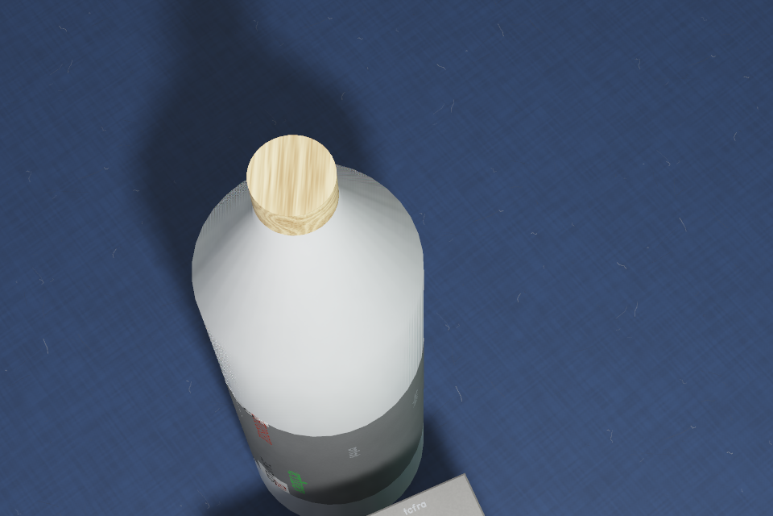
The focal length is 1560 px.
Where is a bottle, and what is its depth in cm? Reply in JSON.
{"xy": [318, 327], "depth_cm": 56.0}
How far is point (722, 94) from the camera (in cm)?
87.9
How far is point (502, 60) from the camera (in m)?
0.89
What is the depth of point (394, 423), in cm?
67.4
